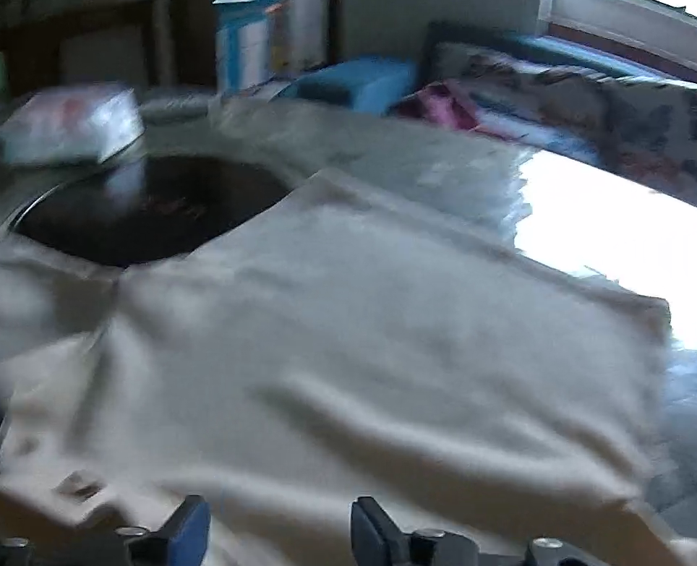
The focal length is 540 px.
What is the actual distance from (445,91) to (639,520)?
5.245 ft

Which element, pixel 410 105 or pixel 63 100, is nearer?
pixel 63 100

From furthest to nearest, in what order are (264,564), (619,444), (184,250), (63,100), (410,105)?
(410,105) → (63,100) → (184,250) → (619,444) → (264,564)

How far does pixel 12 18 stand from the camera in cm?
206.2

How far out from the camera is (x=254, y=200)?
0.418 meters

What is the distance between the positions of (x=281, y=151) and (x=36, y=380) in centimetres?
35.7

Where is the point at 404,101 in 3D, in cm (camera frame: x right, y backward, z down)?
(18.3, -160.7, -56.9)

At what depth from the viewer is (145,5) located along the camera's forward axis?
2.213m

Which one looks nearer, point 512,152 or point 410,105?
point 512,152

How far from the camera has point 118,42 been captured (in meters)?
2.358

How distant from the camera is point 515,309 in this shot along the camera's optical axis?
30.0cm

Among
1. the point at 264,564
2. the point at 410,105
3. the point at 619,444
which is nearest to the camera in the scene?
the point at 264,564

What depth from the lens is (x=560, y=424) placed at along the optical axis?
224mm

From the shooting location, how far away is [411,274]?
1.059ft

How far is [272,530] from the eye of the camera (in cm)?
17.0

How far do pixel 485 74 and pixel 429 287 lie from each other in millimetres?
1614

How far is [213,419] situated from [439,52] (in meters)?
1.834

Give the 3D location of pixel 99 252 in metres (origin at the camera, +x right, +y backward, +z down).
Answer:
(-0.170, -0.344, -0.026)

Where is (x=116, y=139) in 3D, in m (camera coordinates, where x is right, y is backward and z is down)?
(-0.227, -0.495, -0.153)

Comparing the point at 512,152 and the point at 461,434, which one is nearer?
the point at 461,434

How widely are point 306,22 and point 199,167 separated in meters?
4.315

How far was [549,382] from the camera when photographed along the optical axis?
0.248 metres

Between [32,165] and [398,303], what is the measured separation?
419mm
